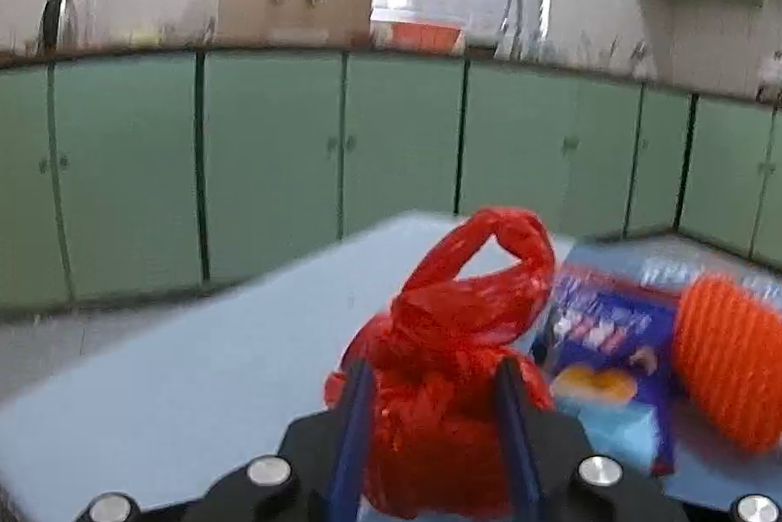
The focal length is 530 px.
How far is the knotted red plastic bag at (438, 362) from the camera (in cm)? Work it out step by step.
Actual size ≈ 6.7 cm
Edges: (436, 510), (441, 240)
Size in pixels = √((441 − 436)² + (510 − 240)²) = 270 px
Distance = focal length × actual size ÷ size in pixels = 530 × 6.7 ÷ 270 = 13.2 cm
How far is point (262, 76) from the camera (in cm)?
144.1
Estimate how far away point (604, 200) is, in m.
2.282
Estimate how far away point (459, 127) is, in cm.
182.0
